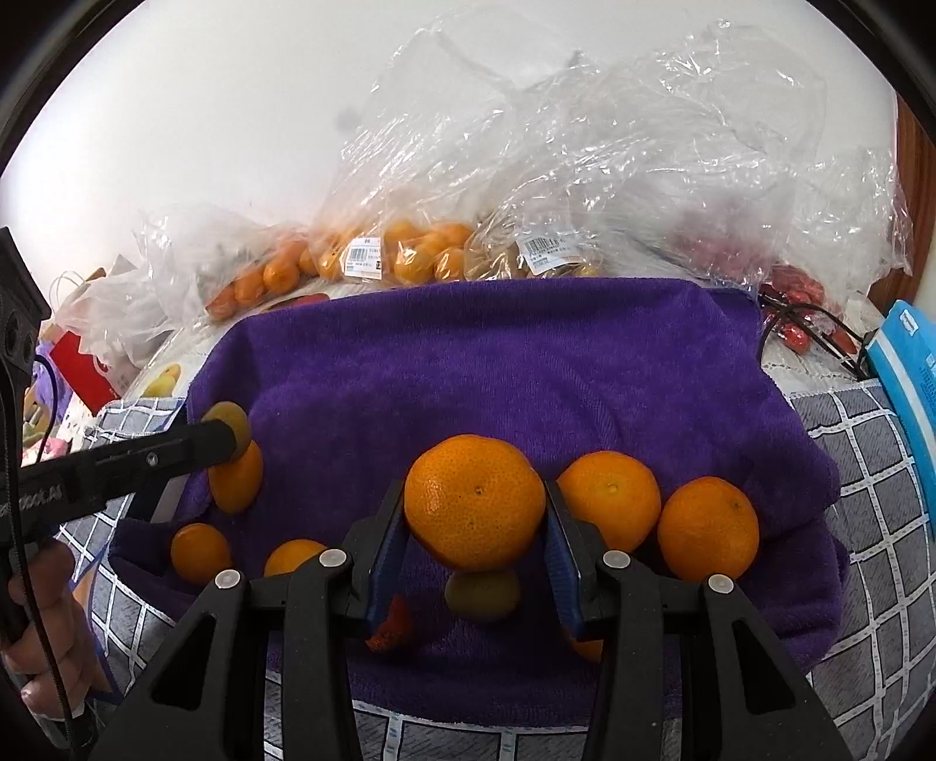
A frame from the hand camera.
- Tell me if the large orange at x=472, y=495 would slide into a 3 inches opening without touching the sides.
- yes
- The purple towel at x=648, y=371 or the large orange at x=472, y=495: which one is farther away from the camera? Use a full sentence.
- Checking the purple towel at x=648, y=371 against the large orange at x=472, y=495, the farther from the camera turns out to be the purple towel.
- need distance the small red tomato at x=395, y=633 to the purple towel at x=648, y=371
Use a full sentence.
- The distance of the small red tomato at x=395, y=633 from the purple towel at x=648, y=371 is about 6.8 inches.
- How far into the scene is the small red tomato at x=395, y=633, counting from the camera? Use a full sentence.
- The distance from the camera to the small red tomato at x=395, y=633 is 3.9 inches.
